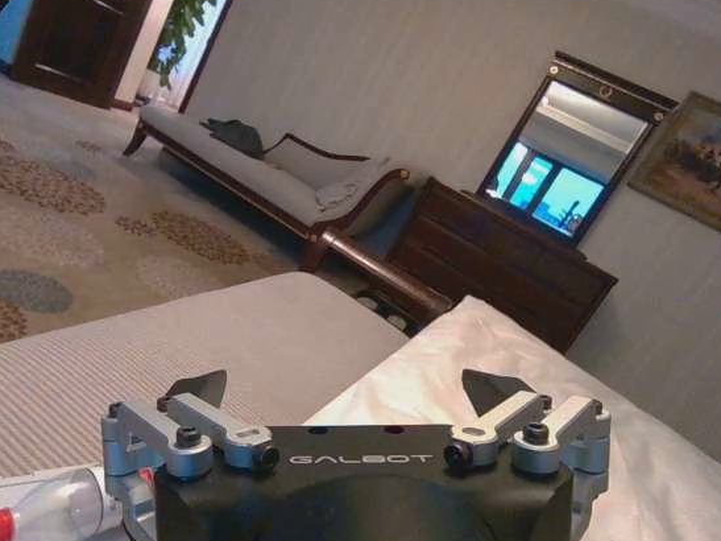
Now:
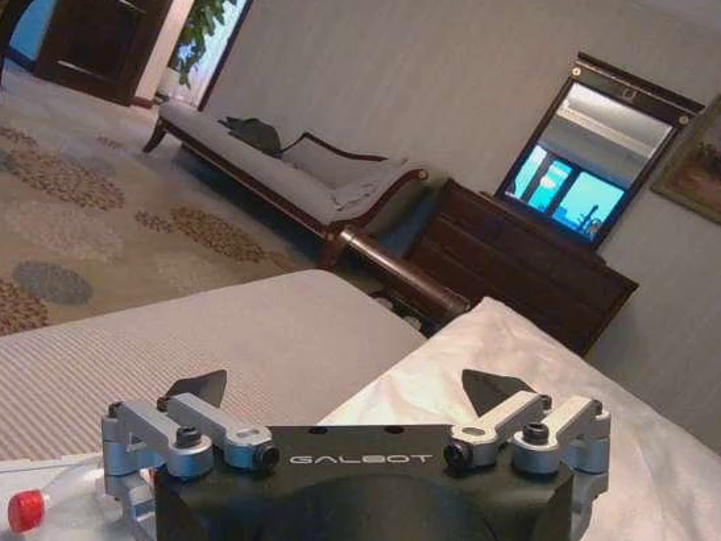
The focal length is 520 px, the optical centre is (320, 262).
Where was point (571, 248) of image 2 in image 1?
[552, 245]
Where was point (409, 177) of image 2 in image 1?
[391, 177]
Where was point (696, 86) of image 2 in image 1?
[671, 83]
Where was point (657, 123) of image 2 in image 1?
[633, 119]
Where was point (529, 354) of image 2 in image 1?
[509, 352]
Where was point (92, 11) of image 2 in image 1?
[69, 13]
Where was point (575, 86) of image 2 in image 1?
[553, 84]
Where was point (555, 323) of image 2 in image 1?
[538, 319]
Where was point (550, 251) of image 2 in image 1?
[531, 248]
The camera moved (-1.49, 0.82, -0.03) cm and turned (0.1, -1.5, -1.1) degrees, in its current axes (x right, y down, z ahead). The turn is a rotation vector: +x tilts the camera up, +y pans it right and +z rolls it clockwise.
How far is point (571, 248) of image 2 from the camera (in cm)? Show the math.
Same point in image 1: (552, 245)
Lens distortion: small
With the camera's turn undone = (552, 245) rotated by (-0.1, 1.5, 1.1) degrees = (569, 250)
Parallax in x = 569 − 571 = -2 px, too small to triangulate
Depth ≈ 274.6 cm
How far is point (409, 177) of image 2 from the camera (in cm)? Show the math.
Same point in image 1: (391, 177)
Lens distortion: small
With the camera's turn undone = (391, 177) rotated by (-0.1, 1.5, 1.1) degrees = (407, 179)
Parallax in x = 407 − 409 = -2 px, too small to triangulate
Depth ≈ 280.1 cm
